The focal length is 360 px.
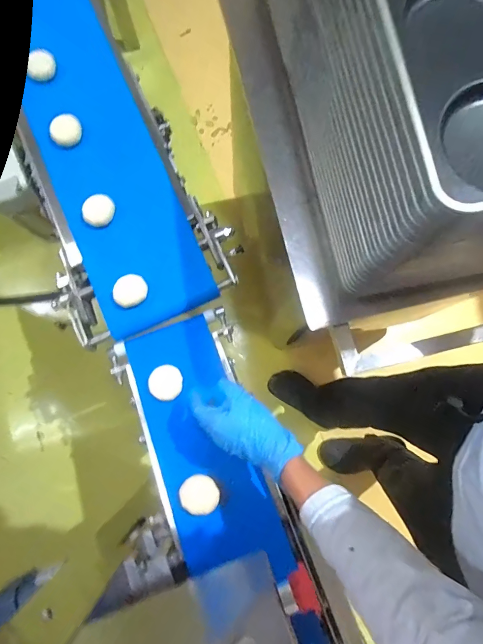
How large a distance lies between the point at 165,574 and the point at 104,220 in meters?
0.56

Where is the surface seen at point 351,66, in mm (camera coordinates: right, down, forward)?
(107, -248, 353)

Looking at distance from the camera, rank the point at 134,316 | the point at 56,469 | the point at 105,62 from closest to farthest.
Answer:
the point at 134,316, the point at 105,62, the point at 56,469

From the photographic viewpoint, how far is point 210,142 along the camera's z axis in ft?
4.75

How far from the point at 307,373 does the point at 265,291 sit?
1.076 feet

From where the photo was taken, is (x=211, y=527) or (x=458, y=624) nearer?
(x=458, y=624)

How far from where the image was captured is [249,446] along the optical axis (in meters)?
0.44

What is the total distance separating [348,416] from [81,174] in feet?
3.35

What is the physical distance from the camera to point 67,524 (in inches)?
47.23

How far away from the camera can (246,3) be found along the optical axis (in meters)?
0.62

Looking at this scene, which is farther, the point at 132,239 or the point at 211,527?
the point at 132,239

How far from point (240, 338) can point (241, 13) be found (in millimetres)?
888

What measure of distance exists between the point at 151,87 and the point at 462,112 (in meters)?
1.66

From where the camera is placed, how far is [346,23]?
0.35 meters

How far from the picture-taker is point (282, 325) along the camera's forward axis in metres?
1.31

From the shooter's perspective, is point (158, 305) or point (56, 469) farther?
point (56, 469)

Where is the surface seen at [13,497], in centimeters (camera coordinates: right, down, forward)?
(-75.9, 58.4, 121.0)

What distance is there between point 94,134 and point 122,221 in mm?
186

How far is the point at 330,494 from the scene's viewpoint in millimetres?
390

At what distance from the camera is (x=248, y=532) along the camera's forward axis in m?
0.54

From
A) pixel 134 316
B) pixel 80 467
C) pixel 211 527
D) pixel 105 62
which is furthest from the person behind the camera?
pixel 80 467

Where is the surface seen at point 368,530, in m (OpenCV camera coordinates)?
(0.124, 0.203, 0.355)

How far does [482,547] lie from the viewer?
0.39 meters
